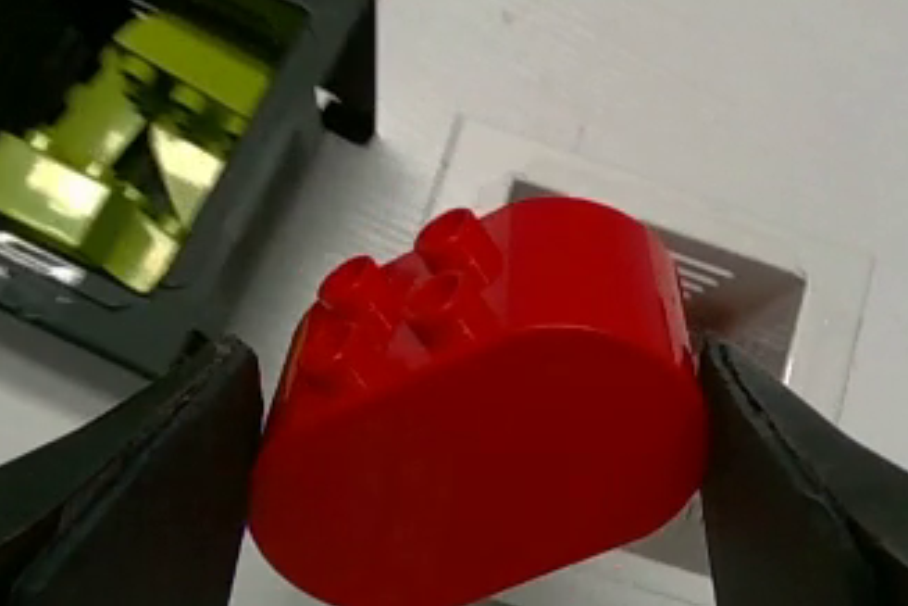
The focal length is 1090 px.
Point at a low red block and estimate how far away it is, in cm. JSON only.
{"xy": [484, 423], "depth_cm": 13.1}
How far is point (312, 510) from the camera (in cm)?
13.7
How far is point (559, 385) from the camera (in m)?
0.129
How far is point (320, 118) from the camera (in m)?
0.374
